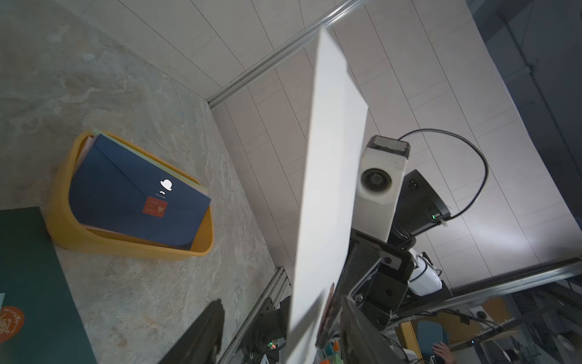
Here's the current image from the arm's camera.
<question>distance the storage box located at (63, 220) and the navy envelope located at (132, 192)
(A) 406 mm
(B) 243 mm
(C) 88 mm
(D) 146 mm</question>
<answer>C</answer>
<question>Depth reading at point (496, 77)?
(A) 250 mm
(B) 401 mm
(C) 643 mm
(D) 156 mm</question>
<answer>C</answer>
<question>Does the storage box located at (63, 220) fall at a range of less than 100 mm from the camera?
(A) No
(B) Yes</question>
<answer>A</answer>
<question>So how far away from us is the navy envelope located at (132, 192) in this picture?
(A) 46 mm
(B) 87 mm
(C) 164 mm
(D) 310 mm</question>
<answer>D</answer>
